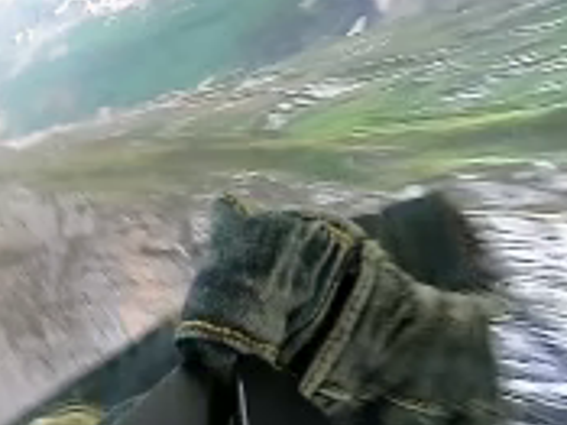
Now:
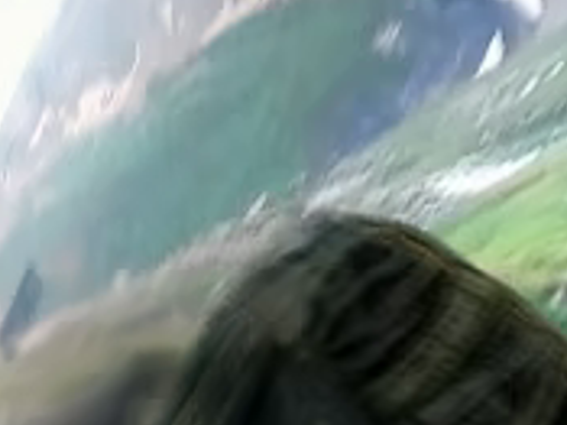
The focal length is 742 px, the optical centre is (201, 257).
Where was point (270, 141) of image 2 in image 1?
[223, 46]
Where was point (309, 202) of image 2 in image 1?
[236, 86]
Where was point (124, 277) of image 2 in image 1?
[104, 112]
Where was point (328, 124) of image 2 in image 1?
[260, 44]
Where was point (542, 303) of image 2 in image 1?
[340, 161]
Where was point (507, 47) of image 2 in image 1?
[368, 23]
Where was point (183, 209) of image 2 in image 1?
[156, 76]
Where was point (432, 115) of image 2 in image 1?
[318, 51]
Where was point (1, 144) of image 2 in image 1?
[33, 7]
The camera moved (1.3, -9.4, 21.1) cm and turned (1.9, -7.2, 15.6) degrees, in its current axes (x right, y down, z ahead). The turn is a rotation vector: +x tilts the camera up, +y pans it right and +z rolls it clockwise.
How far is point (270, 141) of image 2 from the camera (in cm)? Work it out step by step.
Same point in image 1: (223, 46)
Lens distortion: small
Without the rotation = (223, 46) rotated by (-1.9, 7.2, -15.6) degrees = (261, 60)
Disparity in y = 60 − 141 = -81 px
Pixels from centre = 60 − 257 = -197 px
Depth = (focal length × move down − pixels from centre × move ahead) ÷ disparity = (742 × (-9.4) − (-197) × 21.1) ÷ (-81) = (-6974.8 − (-4156.7)) ÷ (-81) = -2818.1 ÷ (-81) = 34.8 cm
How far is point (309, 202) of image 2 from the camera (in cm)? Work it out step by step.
Same point in image 1: (236, 86)
Lens distortion: small
Without the rotation = (236, 86) rotated by (-1.9, 7.2, -15.6) degrees = (284, 94)
Disparity in y = 94 − 202 = -108 px
Pixels from centre = 94 − 257 = -163 px
Depth = (focal length × move down − pixels from centre × move ahead) ÷ disparity = (742 × (-9.4) − (-163) × 21.1) ÷ (-108) = (-6974.8 − (-3439.3)) ÷ (-108) = -3535.5 ÷ (-108) = 32.7 cm
